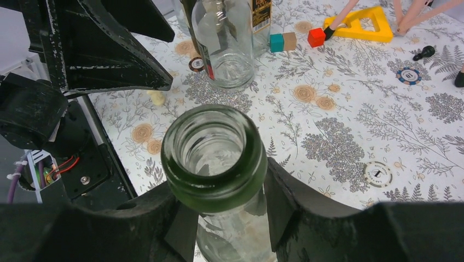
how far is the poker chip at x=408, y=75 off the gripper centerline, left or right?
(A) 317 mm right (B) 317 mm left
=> A
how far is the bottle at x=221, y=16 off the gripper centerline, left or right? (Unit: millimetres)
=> 18 mm left
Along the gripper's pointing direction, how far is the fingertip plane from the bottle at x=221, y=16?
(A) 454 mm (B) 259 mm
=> B
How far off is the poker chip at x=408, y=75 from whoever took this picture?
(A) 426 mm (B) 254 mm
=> A
